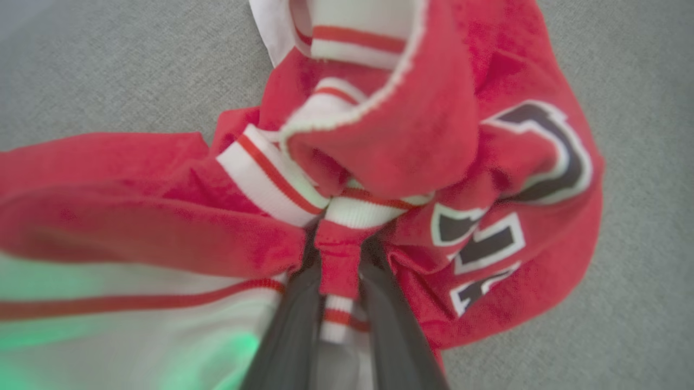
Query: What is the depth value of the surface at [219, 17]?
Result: The camera is 0.137 m from the surface at [219, 17].
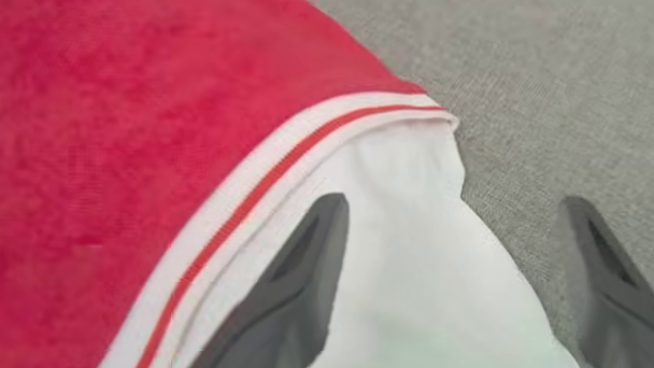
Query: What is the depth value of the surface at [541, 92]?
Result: The camera is 0.221 m from the surface at [541, 92].
